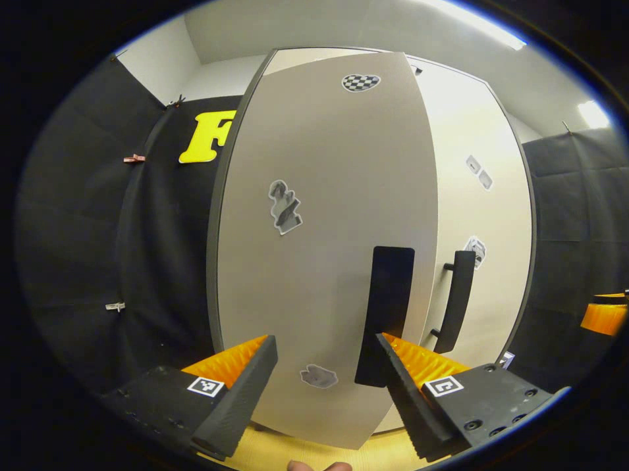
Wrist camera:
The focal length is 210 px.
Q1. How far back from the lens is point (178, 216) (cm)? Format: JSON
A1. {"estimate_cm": 72.1}

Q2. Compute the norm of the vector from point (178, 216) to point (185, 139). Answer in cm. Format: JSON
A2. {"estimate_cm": 40.6}

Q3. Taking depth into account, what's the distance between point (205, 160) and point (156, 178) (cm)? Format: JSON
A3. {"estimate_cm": 25.4}

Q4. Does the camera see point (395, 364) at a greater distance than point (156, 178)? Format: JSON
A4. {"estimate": false}

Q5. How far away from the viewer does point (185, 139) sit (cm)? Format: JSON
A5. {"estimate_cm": 73.0}

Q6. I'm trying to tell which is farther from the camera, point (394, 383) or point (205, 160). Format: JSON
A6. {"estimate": "point (205, 160)"}

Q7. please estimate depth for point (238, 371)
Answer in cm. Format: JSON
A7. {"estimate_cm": 8.4}

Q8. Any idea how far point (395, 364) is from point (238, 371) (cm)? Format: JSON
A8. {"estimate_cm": 8.4}

